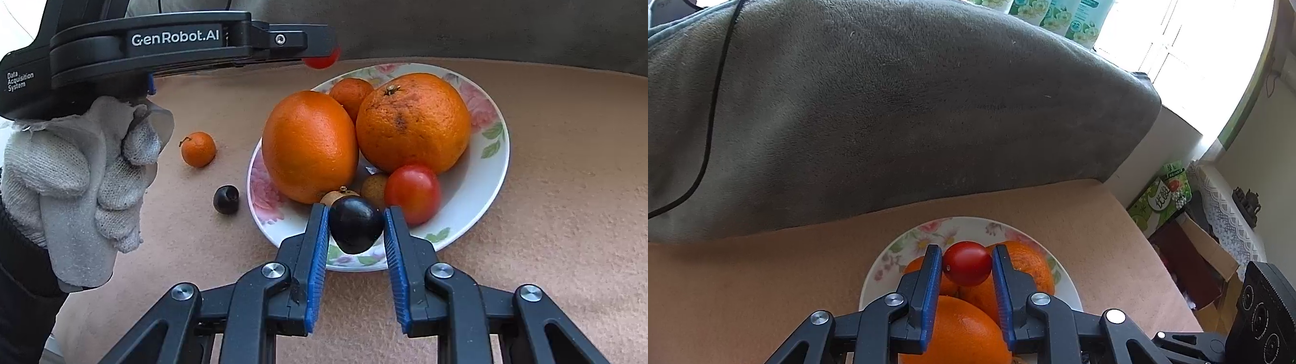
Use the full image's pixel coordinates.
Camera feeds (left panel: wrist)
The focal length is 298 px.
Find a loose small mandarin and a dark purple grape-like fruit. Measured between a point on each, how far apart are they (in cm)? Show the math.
Loose small mandarin: pixel (197, 148), depth ~ 26.7 cm
Dark purple grape-like fruit: pixel (357, 225), depth ~ 11.4 cm
Offset across the image ~ 15.7 cm
Depth offset = 26.7 - 11.4 = 15.3 cm
Straight-line distance = sqrt(offset across the image**2 + depth offset**2) = sqrt(15.7**2 + 15.3**2) = 21.9 cm
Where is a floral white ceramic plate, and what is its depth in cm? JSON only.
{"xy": [496, 142], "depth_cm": 16.7}
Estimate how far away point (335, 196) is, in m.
0.16
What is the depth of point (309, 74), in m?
0.32
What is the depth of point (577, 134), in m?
0.17
